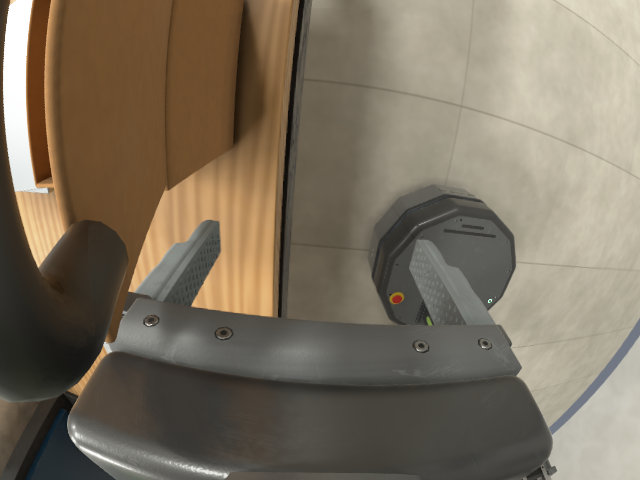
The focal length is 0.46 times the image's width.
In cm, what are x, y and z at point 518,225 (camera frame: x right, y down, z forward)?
(86.9, -6.3, 109.0)

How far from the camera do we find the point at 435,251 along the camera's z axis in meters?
0.148

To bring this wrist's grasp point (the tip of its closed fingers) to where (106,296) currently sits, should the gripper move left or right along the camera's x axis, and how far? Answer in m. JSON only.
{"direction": "left", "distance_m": 0.024}

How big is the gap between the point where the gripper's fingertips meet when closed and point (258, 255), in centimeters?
13.5

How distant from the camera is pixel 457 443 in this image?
44 mm

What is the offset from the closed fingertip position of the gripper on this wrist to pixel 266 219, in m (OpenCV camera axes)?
(-0.048, -0.022, 0.103)

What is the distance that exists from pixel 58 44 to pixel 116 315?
48 millimetres

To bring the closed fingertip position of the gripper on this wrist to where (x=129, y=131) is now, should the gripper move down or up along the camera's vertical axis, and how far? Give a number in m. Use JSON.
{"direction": "up", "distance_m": 0.031}

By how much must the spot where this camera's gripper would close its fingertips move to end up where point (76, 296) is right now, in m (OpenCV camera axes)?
(-0.023, 0.003, -0.142)

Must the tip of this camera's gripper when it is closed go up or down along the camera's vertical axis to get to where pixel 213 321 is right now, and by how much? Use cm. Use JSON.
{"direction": "down", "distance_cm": 1.8}

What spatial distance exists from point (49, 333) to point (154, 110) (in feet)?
0.331

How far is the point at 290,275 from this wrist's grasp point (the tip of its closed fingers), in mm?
1046

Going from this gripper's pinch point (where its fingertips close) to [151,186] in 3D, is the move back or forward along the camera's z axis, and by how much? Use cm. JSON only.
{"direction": "back", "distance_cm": 7.4}

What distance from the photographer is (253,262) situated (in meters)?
0.288

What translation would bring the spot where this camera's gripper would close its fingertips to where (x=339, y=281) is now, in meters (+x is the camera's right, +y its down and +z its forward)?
(0.082, 0.168, 1.044)

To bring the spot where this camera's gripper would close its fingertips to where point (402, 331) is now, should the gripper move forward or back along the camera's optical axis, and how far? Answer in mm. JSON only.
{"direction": "back", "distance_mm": 89}

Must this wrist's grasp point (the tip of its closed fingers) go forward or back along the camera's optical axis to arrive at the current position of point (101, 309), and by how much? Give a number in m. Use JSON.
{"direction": "back", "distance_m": 0.138}

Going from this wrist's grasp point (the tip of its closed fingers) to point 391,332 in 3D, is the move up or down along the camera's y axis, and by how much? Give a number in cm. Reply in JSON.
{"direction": "down", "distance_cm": 2.2}

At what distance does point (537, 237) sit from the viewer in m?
1.117

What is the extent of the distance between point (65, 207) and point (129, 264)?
0.106 feet
